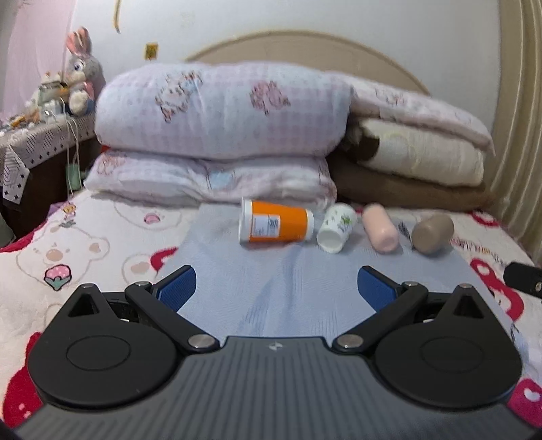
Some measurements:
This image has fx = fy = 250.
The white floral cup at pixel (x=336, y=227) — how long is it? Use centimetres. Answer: around 10.5 cm
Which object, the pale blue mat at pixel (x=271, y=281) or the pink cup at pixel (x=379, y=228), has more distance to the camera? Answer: the pink cup
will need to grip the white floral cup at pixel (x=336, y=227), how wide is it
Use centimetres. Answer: around 5.8 cm
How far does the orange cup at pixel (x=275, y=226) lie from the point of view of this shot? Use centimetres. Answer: around 45.4 cm
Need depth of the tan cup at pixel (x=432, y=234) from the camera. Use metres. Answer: around 0.450 m
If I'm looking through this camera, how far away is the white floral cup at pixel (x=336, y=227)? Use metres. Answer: around 0.459 m
